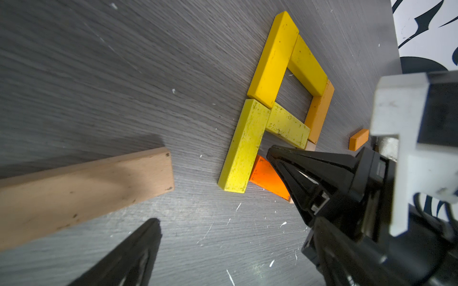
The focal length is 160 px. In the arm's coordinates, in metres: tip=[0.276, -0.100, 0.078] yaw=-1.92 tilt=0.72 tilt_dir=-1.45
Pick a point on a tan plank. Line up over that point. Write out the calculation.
Tan plank: at (84, 190)
Going straight down, the gripper lands at: (189, 187)
Error right in the image ≈ -0.067 m
Error up in the image ≈ 0.023 m
Image right, in the arm's axes = (cos(yaw), sin(yaw)) = (cos(-1.92), sin(-1.92)) = (-0.342, -0.940)
Image up, in the arm's axes = (-sin(yaw), cos(yaw)) = (0.940, -0.342)
Move = error right × image right + error up × image up = -0.067 × (-0.342, -0.940) + 0.023 × (0.940, -0.342) = (0.045, 0.055) m
Goal = tip + move = (0.276, -0.100) + (0.045, 0.055) = (0.321, -0.045) m
Distance to move = √(0.045² + 0.055²) = 0.071 m
Lined up before the move (within 0.02 m)? 0.071 ≥ 0.02, so no
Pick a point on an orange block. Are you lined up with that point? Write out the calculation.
Orange block: at (268, 175)
Going straight down, the gripper lands at: (189, 187)
Error right in the image ≈ 0.091 m
Error up in the image ≈ -0.007 m, ignoring height (the point only appears above the landing spot because of the viewpoint)
Image right, in the arm's axes = (cos(yaw), sin(yaw)) = (cos(-1.92), sin(-1.92)) = (-0.342, -0.940)
Image up, in the arm's axes = (-sin(yaw), cos(yaw)) = (0.940, -0.342)
Move = error right × image right + error up × image up = 0.091 × (-0.342, -0.940) + (-0.007) × (0.940, -0.342) = (-0.038, -0.083) m
Goal = tip + move = (0.276, -0.100) + (-0.038, -0.083) = (0.238, -0.183) m
Distance to move = √((-0.038)² + (-0.083)²) = 0.091 m
Lined up (within 0.02 m)? 0.091 ≥ 0.02, so no
